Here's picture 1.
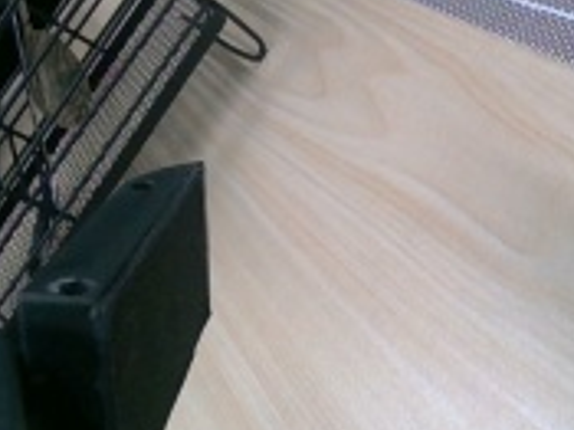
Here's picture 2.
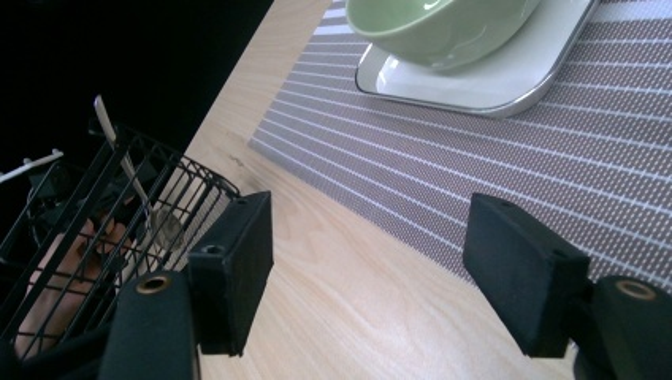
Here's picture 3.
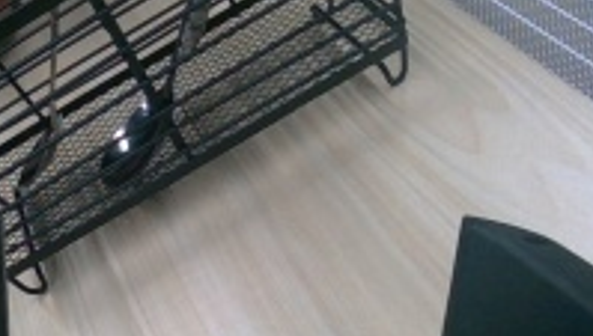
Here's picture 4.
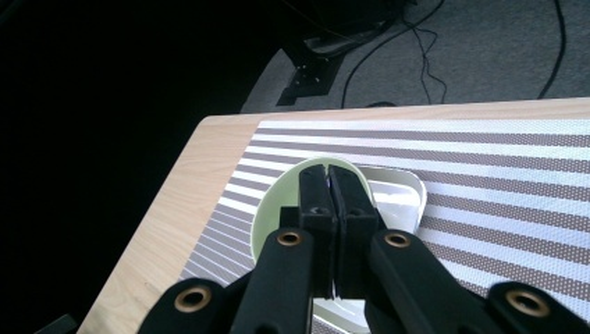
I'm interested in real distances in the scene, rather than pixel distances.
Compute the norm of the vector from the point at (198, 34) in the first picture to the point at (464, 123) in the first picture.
Around 12.3 cm

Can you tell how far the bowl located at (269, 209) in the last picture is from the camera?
Around 29.6 cm

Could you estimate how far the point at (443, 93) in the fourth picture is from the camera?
Around 117.9 cm

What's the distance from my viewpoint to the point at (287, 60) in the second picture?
Around 41.8 cm

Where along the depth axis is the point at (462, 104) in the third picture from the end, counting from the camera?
Around 21.2 cm

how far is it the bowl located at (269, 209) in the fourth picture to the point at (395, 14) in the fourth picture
Around 159.4 cm

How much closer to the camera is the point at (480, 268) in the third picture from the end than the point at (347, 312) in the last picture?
16.5 cm

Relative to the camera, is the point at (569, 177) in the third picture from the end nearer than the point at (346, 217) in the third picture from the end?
Yes

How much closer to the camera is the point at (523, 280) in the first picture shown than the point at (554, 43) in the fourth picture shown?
84.5 cm

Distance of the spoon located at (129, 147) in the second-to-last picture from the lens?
Around 28.2 cm

